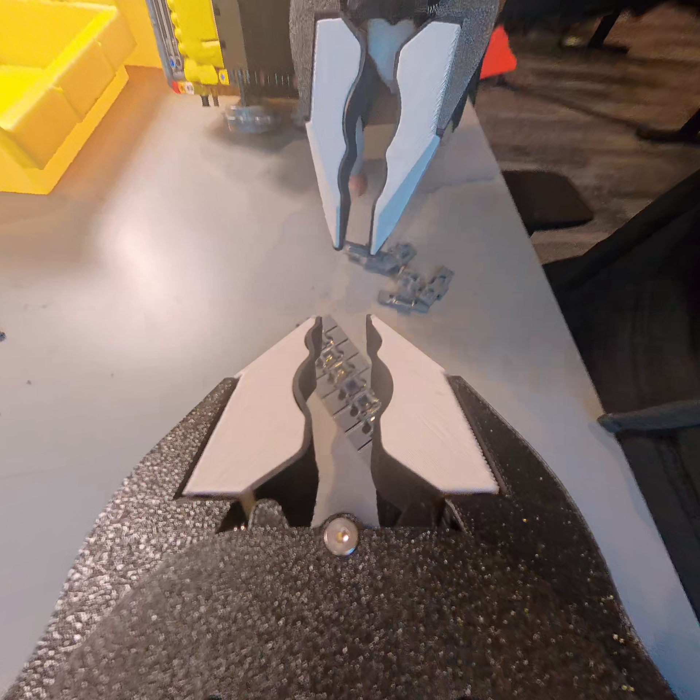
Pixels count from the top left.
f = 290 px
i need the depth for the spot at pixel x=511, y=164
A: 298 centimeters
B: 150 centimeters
B
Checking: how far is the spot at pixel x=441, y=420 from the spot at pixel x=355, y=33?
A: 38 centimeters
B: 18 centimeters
B
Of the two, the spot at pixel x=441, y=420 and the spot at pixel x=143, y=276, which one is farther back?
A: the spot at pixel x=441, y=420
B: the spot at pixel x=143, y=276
B
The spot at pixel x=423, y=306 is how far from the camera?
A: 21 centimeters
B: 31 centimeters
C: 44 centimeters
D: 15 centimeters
A
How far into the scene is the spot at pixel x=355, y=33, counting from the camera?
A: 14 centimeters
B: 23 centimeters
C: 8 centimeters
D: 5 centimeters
A
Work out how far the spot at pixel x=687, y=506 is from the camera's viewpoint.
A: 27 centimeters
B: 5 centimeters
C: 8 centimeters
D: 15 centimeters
D
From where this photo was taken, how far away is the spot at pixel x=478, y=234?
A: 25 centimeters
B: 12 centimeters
A
